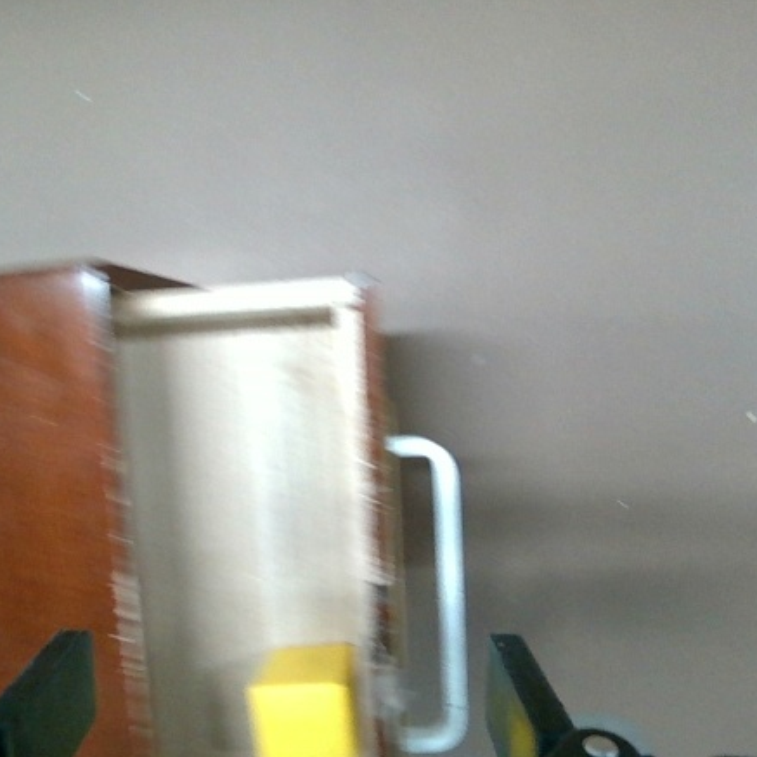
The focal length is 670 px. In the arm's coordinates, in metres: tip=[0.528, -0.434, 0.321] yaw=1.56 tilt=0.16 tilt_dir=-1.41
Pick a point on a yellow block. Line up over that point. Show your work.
Yellow block: at (304, 731)
Going straight down, the gripper lands at: (357, 488)
Error right in the image ≈ -0.028 m
Error up in the image ≈ -0.126 m
Image right, in the arm's axes = (cos(yaw), sin(yaw)) = (cos(1.56), sin(1.56)) = (0.011, 1.000)
Image up, in the arm's axes = (-sin(yaw), cos(yaw)) = (-1.000, 0.011)
Move = error right × image right + error up × image up = -0.028 × (0.011, 1.000) + (-0.126) × (-1.000, 0.011) = (0.126, -0.029) m
Target = tip + move = (0.528, -0.434) + (0.126, -0.029) = (0.654, -0.463) m
Length of the move = √(0.126² + (-0.029)²) = 0.129 m
Lined up before the move (within 0.02 m)? 0.129 ≥ 0.02, so no
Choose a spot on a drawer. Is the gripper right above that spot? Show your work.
Drawer: at (246, 536)
Going straight down, the gripper lands at: (357, 488)
Error right in the image ≈ -0.066 m
Error up in the image ≈ -0.035 m
Image right, in the arm's axes = (cos(yaw), sin(yaw)) = (cos(1.56), sin(1.56)) = (0.011, 1.000)
Image up, in the arm's axes = (-sin(yaw), cos(yaw)) = (-1.000, 0.011)
Move = error right × image right + error up × image up = -0.066 × (0.011, 1.000) + (-0.035) × (-1.000, 0.011) = (0.034, -0.066) m
Target = tip + move = (0.528, -0.434) + (0.034, -0.066) = (0.562, -0.500) m
Length of the move = √(0.034² + (-0.066)²) = 0.074 m
Lined up (within 0.02 m)? 0.074 ≥ 0.02, so no
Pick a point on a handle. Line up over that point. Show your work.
Handle: at (440, 589)
Going straight down, the gripper lands at: (357, 488)
Error right in the image ≈ 0.045 m
Error up in the image ≈ -0.113 m
Image right, in the arm's axes = (cos(yaw), sin(yaw)) = (cos(1.56), sin(1.56)) = (0.011, 1.000)
Image up, in the arm's axes = (-sin(yaw), cos(yaw)) = (-1.000, 0.011)
Move = error right × image right + error up × image up = 0.045 × (0.011, 1.000) + (-0.113) × (-1.000, 0.011) = (0.113, 0.044) m
Target = tip + move = (0.528, -0.434) + (0.113, 0.044) = (0.641, -0.390) m
Length of the move = √(0.113² + 0.044²) = 0.121 m
Lined up before the move (within 0.02 m)? 0.121 ≥ 0.02, so no
